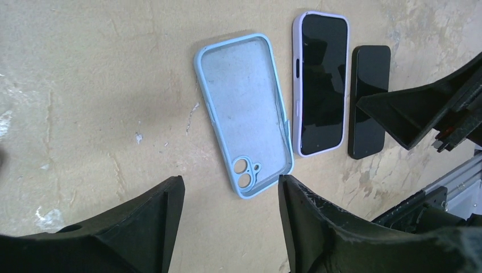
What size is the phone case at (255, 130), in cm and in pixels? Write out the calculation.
True size ≈ 15.1 cm
Endpoints: (227, 40), (272, 185)
Size in pixels = √((272 - 227)² + (185 - 40)²) = 152 px
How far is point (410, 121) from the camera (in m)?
0.247
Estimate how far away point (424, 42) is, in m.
0.372
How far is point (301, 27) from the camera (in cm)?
23.7
